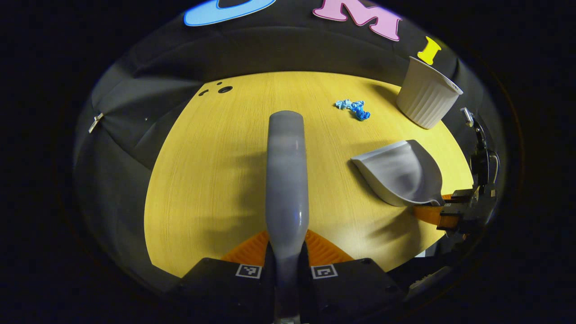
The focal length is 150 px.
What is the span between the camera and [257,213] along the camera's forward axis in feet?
0.670

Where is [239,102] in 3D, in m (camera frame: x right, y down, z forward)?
(-0.137, -0.200, 0.360)

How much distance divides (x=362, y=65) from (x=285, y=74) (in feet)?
1.216

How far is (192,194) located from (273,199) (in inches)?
7.86

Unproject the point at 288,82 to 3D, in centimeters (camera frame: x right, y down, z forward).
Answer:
(0.5, -32.5, 42.4)

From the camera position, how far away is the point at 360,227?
0.617 ft

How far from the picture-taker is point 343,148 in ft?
0.892

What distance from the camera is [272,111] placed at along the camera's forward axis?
0.331m

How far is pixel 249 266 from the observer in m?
0.064

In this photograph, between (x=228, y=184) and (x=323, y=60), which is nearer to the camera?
(x=228, y=184)

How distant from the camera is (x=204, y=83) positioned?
45.4 centimetres

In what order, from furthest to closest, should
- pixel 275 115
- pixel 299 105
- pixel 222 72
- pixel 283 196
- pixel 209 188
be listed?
pixel 222 72 > pixel 299 105 > pixel 209 188 > pixel 275 115 > pixel 283 196

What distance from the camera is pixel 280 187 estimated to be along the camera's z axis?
107mm

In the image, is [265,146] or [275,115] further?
[265,146]

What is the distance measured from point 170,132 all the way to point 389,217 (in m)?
0.578

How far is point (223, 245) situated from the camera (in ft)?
0.566

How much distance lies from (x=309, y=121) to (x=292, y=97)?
0.120m

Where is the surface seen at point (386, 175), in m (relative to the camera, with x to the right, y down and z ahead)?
(0.194, 0.024, 0.232)

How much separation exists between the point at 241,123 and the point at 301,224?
288mm

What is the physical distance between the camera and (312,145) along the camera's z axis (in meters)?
0.275

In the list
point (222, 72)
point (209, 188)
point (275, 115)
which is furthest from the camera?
point (222, 72)

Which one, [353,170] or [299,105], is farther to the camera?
[299,105]

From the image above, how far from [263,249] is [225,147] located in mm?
240
